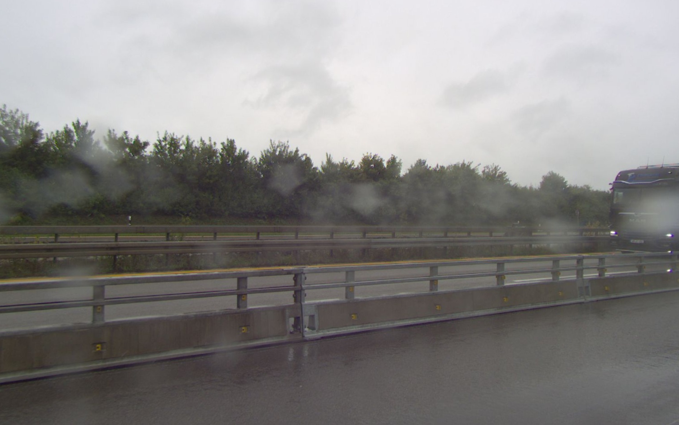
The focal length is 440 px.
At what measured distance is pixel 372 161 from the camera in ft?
160

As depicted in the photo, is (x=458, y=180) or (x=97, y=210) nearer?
(x=97, y=210)

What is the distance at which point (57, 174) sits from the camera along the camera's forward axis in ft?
107

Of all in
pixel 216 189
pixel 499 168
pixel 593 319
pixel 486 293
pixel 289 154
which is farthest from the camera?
pixel 499 168

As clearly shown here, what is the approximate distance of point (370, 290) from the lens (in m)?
8.78

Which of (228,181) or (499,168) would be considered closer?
(228,181)

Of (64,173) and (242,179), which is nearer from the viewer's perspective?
(64,173)

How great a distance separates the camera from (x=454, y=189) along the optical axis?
54253mm

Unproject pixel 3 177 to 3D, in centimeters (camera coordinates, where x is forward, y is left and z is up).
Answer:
(2924, 2327, 230)

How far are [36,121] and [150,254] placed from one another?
26157 millimetres

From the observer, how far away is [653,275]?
9825 mm

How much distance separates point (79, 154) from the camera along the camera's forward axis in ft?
110

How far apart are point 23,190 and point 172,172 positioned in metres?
11.5

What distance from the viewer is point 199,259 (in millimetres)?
12285

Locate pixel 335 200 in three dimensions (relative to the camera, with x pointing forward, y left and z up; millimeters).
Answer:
(45048, 458, 1202)

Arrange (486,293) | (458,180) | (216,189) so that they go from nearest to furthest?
(486,293)
(216,189)
(458,180)

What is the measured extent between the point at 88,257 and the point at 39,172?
1050 inches

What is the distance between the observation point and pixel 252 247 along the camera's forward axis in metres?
12.9

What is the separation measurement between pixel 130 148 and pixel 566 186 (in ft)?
196

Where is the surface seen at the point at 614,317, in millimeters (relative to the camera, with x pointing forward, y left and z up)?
(8840, -5253, -1935)

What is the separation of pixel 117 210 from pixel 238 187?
10.3m

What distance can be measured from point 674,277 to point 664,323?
3.42 ft

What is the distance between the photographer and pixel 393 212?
4880 centimetres
